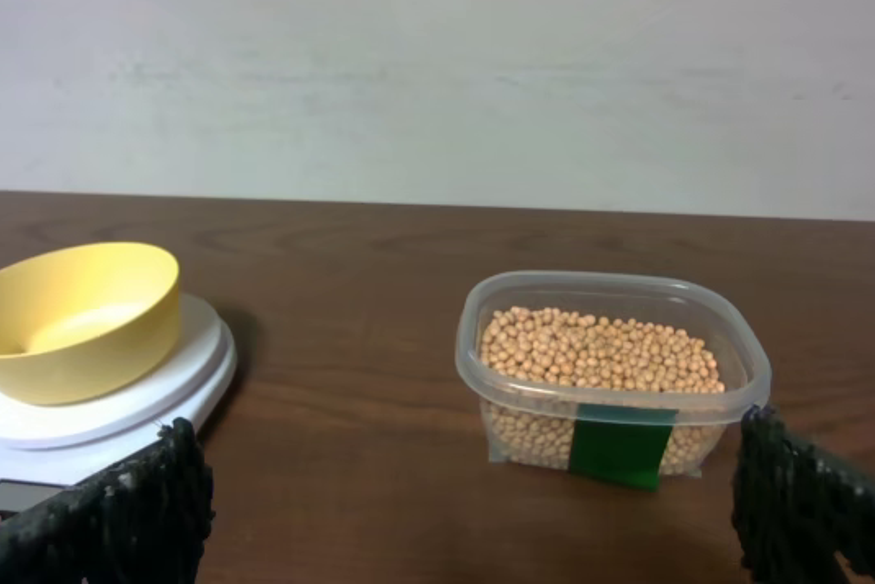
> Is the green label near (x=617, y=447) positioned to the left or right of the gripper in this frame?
right
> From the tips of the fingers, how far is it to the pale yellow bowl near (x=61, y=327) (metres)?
0.351 metres
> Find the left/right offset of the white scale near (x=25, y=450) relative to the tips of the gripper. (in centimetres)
23.7 centimetres left
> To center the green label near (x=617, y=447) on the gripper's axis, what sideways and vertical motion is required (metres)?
0.079 metres right / 0.115 metres down
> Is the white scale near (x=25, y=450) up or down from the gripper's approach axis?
down
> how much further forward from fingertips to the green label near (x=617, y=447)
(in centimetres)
14.1 centimetres
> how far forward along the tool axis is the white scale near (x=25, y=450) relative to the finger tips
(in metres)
0.149 metres
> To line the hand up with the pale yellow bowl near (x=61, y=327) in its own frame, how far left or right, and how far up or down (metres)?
0.257 metres left / 0.092 metres down
